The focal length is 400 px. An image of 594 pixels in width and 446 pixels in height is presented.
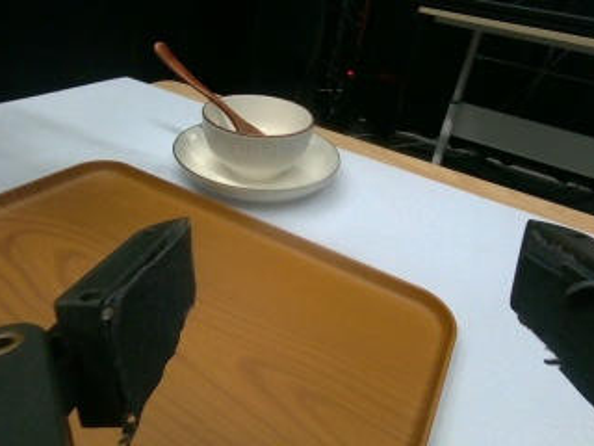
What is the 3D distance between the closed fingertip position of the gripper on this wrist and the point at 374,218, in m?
0.304

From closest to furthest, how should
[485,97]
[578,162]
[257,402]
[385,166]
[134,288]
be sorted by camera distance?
[134,288] < [257,402] < [385,166] < [578,162] < [485,97]

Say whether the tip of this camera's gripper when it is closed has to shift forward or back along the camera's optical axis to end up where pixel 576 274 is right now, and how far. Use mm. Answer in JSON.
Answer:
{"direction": "back", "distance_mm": 44}

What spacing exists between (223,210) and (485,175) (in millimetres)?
1837

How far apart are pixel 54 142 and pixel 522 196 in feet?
1.906

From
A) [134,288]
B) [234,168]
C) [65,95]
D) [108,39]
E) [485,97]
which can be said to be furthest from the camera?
[485,97]

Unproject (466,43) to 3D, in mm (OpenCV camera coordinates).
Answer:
(730, -769, 1696)

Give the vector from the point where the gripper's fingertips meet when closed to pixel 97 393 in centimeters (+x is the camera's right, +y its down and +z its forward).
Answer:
(-4.8, 2.1, -4.1)

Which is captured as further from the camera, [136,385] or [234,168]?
[234,168]

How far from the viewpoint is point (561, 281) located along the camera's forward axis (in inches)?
2.78

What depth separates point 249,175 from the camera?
406 millimetres

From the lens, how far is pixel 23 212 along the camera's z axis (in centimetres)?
34.8

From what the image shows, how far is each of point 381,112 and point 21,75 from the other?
58.36 inches

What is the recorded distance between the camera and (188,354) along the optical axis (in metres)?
0.251

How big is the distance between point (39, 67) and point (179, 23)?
62.0 cm

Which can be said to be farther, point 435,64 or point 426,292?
point 435,64

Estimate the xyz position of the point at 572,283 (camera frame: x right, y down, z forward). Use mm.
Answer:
(48, 11, 68)

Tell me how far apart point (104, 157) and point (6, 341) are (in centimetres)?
42.6

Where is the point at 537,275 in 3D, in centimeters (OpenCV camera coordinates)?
(4.8, 1.0, 7.7)

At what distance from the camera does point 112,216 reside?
358 millimetres

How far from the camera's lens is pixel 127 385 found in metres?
0.072

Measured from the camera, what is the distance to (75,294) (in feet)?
0.229

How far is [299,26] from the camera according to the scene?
1.785 metres

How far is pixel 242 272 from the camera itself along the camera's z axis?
31.7 centimetres

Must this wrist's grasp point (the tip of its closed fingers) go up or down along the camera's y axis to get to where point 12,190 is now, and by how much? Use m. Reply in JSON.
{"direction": "up", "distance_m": 0.037}

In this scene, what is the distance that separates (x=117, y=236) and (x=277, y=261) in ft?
0.435

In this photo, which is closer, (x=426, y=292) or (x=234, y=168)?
(x=426, y=292)
